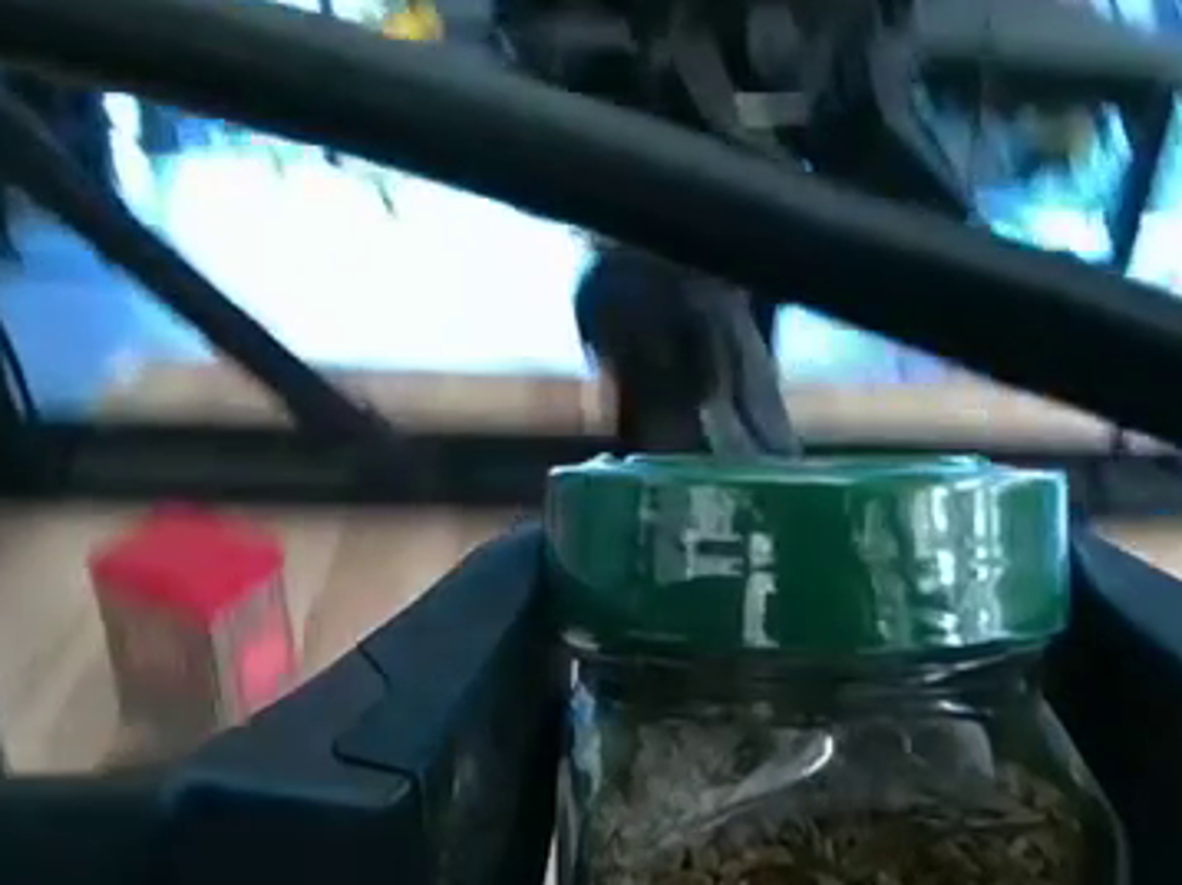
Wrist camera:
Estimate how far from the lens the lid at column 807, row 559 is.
Around 7.2 centimetres.
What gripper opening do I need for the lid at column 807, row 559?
That'd be about 1.3 centimetres.
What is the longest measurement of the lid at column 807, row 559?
It's about 3.8 centimetres long.
